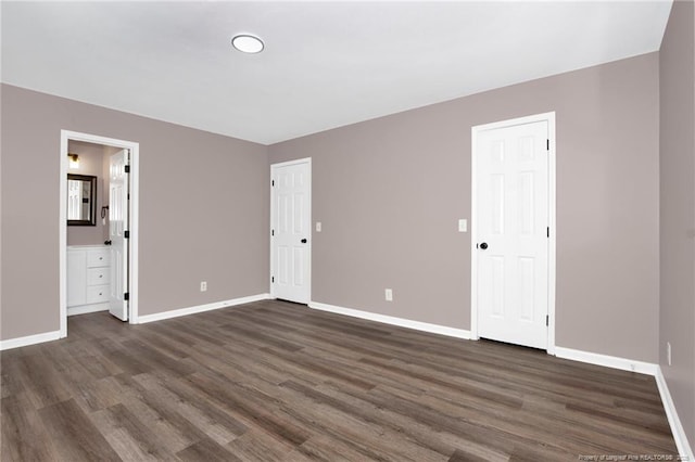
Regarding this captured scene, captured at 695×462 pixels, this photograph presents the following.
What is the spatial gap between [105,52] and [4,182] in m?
1.76

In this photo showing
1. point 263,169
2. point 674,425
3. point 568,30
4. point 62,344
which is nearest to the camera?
point 674,425

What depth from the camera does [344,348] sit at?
3275 millimetres

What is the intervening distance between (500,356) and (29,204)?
474cm

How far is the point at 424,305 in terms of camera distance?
385 centimetres

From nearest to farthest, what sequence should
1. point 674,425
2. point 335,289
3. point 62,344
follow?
point 674,425
point 62,344
point 335,289

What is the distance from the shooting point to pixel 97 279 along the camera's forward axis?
4.72 metres

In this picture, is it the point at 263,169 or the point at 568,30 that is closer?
the point at 568,30

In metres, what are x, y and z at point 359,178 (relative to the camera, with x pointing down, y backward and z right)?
(-0.69, -4.44, 0.16)

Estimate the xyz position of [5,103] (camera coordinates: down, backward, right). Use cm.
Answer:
(-122, -326, -326)

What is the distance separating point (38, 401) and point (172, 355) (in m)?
0.96

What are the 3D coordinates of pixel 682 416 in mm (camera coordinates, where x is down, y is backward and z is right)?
(999, -1828, 1797)

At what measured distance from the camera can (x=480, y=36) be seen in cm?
243

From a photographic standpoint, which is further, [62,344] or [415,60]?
[62,344]

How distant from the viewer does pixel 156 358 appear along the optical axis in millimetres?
3037

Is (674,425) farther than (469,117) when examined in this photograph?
No

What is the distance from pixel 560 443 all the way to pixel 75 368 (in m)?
3.53

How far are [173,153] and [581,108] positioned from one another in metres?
4.56

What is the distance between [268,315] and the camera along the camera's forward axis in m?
4.54

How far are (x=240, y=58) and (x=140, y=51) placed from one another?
0.75m

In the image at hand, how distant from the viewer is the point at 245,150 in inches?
210

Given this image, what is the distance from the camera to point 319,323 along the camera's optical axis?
4133 mm

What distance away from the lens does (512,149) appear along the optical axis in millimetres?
3283
